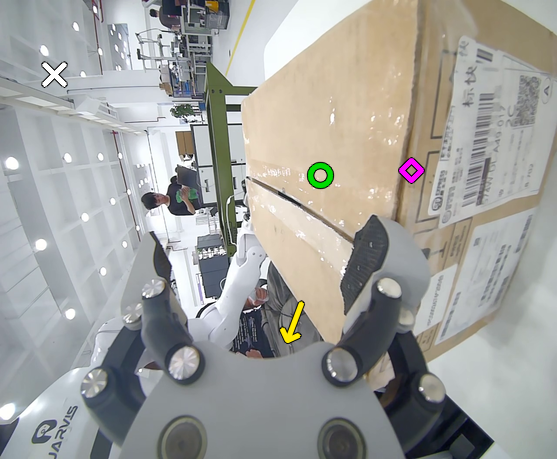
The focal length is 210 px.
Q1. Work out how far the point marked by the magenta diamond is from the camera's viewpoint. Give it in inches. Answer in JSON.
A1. {"estimate_in": 3.3}

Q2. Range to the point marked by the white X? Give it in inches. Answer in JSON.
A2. {"estimate_in": 150.6}

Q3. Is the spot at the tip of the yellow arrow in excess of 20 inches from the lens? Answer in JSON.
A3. {"estimate": true}

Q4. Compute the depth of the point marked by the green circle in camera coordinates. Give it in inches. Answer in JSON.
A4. {"estimate_in": 5.7}

